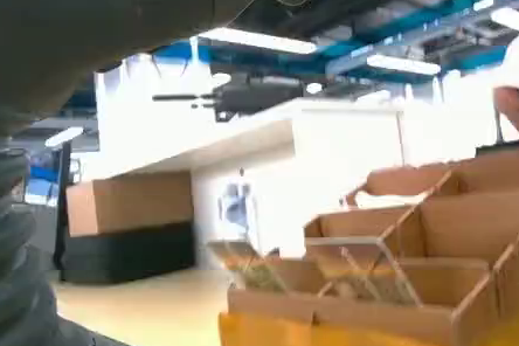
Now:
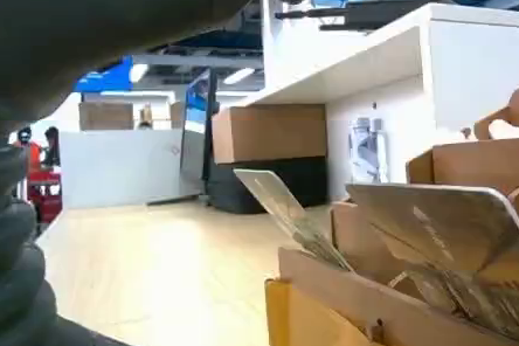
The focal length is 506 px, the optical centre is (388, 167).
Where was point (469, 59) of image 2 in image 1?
[330, 139]
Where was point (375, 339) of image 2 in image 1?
[313, 326]
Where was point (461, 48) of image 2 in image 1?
[324, 131]
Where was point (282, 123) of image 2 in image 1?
[147, 192]
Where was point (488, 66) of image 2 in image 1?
[345, 143]
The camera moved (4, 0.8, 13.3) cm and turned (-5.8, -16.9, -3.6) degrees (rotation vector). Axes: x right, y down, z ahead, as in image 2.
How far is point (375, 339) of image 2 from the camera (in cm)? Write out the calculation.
Match in image 1: (313, 326)
Lens distortion: small
Without the rotation = (313, 326) rotated by (5.8, 16.9, 3.6) degrees = (455, 270)
Parallax in x = 455 - 375 = 80 px
Pixels from centre = 455 - 388 = 67 px
Depth = (focal length × move right - pixels from centre × move ahead) / parallax = (506 × 4 - 67 × 13.3) / 80 = (2024 - 891.1) / 80 = 1132.9 / 80 = 14.2 cm
